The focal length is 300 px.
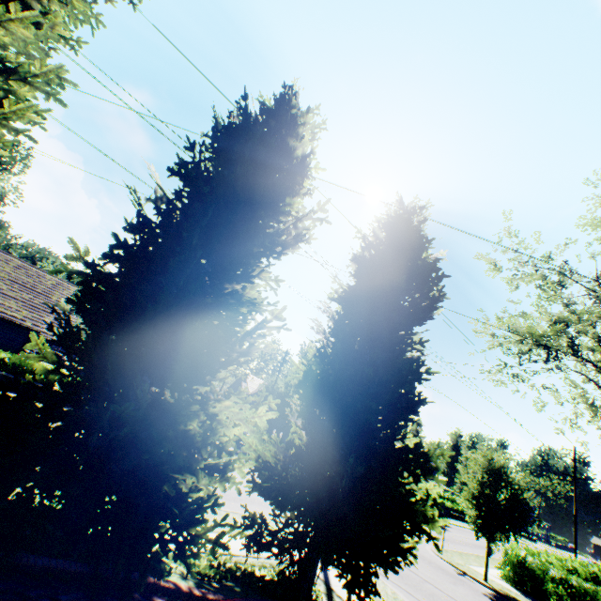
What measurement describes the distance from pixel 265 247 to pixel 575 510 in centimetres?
4321

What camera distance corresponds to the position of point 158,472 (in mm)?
4090

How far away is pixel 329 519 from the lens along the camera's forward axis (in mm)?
6117

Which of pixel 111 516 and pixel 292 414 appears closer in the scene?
pixel 111 516

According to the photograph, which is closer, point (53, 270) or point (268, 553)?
point (53, 270)

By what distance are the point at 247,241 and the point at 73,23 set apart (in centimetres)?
559

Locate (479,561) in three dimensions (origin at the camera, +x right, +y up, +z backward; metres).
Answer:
(11.70, -17.05, -19.66)

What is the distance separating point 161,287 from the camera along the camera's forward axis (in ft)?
18.7

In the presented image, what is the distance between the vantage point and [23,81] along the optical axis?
4684mm

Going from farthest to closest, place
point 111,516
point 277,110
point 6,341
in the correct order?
point 6,341, point 277,110, point 111,516

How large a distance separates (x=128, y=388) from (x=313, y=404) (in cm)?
468

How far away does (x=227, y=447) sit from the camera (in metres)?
4.91

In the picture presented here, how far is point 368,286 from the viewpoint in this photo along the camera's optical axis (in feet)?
32.0

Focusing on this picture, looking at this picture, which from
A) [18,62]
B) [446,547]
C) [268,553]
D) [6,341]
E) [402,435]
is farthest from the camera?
[446,547]

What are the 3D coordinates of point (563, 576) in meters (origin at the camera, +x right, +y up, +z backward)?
(13.27, -13.89, -15.14)

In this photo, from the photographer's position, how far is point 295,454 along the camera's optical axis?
247 inches

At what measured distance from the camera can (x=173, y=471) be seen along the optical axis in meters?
4.66

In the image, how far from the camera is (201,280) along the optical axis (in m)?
4.82

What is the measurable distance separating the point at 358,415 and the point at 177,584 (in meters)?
4.86

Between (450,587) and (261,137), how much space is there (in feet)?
58.7

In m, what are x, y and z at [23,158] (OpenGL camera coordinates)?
(-55.61, 28.51, -60.22)

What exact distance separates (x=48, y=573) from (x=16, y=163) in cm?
8380

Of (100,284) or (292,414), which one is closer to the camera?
(100,284)
